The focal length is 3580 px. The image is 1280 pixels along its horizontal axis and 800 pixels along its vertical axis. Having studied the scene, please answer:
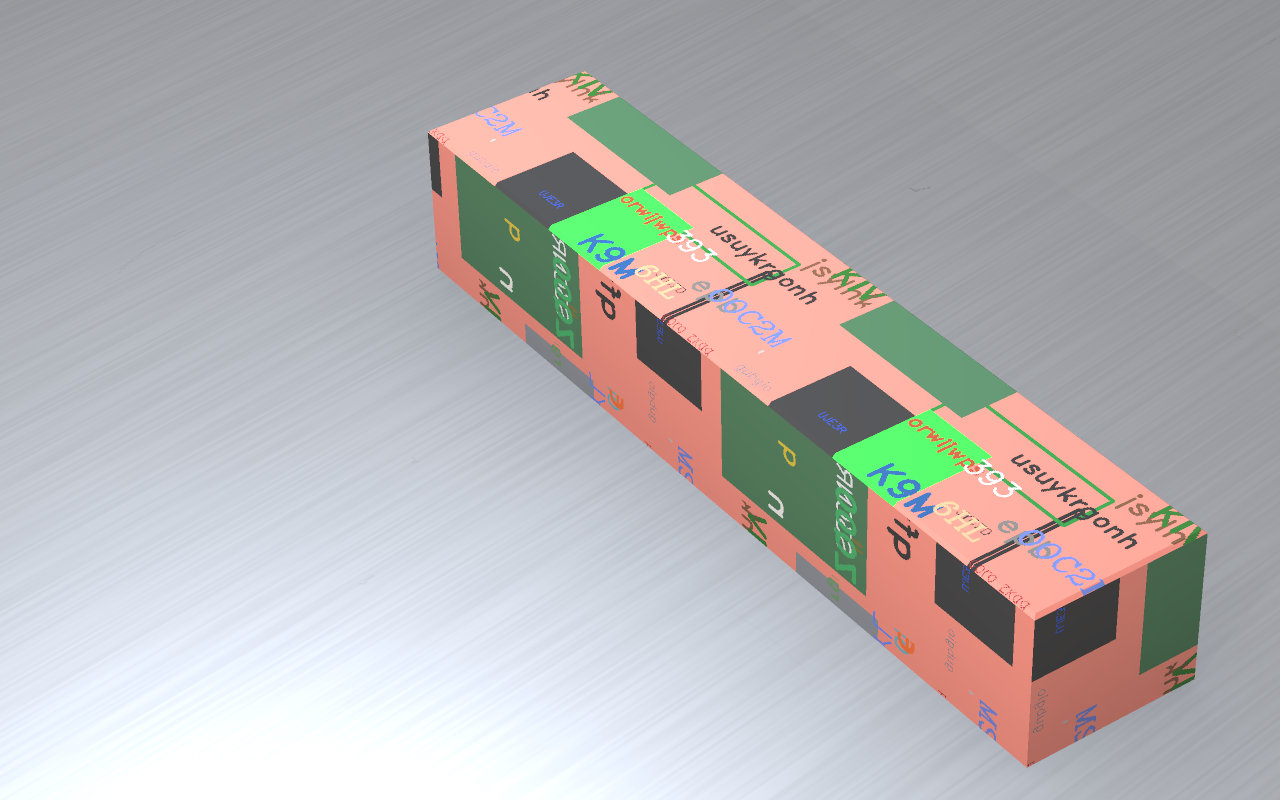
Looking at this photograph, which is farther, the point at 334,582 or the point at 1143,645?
the point at 334,582

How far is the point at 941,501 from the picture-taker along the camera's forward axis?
681 millimetres

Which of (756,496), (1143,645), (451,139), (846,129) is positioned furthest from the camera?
(846,129)

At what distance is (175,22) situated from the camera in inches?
35.65

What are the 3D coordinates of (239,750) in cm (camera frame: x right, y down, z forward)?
(-7.7, 6.7, 68.7)

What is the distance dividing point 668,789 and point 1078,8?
11.89 inches

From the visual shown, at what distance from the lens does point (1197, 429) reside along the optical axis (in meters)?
0.76

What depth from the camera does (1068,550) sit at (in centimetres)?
66.9

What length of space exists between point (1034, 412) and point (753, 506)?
63 millimetres

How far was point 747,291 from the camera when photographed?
0.74 meters

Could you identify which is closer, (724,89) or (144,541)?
(144,541)

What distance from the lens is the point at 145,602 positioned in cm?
72.3

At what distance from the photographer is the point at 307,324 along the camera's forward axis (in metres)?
0.80

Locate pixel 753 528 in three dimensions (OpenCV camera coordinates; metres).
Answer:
(0.023, 0.026, 0.732)

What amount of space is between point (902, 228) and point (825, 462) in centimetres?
13.8

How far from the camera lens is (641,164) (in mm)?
778

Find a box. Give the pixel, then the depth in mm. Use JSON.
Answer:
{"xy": [823, 417], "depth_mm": 703}

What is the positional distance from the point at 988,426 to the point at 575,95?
0.492 ft
